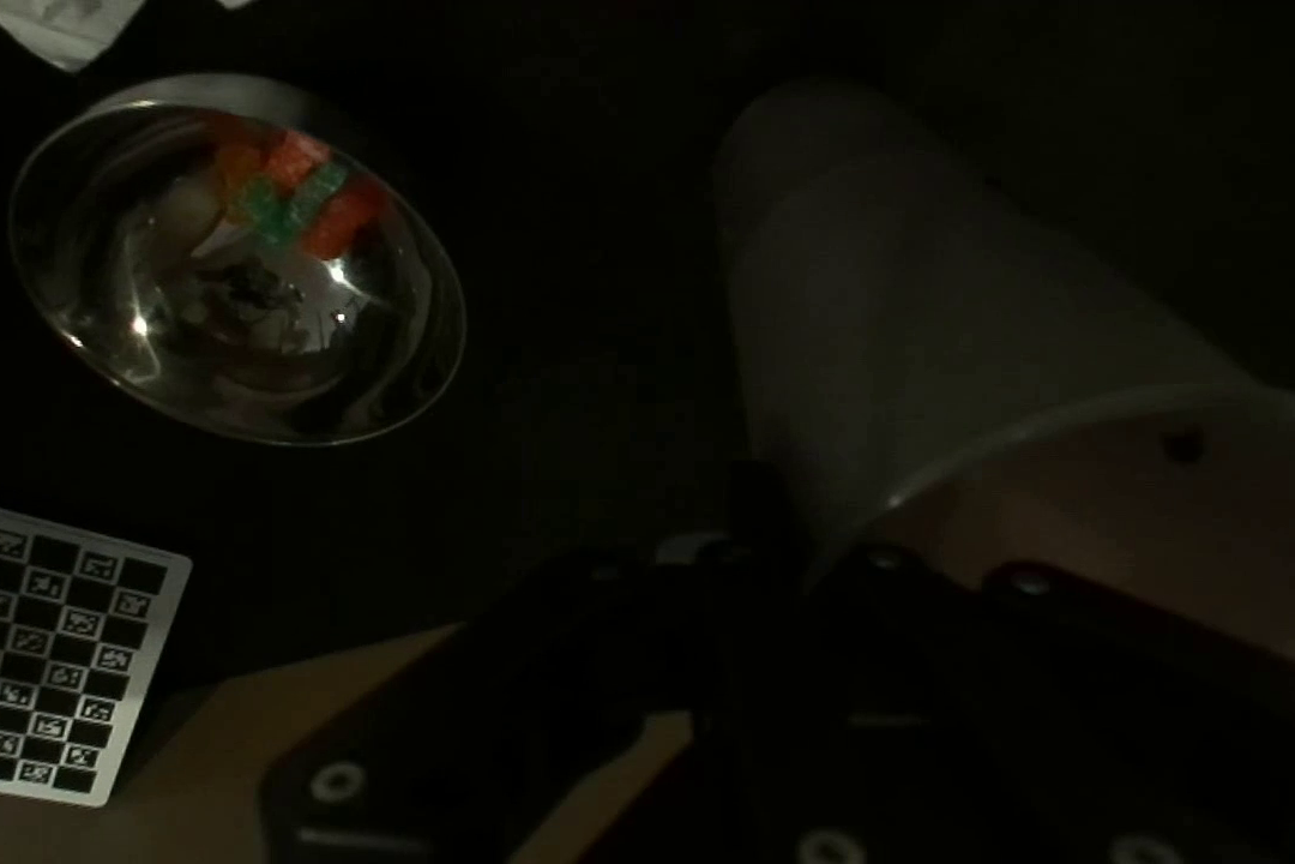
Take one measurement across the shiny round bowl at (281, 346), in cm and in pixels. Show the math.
Actual span ≈ 11.7 cm
Edges: (106, 99), (362, 439)
Apparent span = sqrt((362 - 106)^2 + (439 - 99)^2) = 426 px
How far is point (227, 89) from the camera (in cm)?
21.9
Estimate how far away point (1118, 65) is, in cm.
25.9
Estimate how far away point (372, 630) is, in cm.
49.1
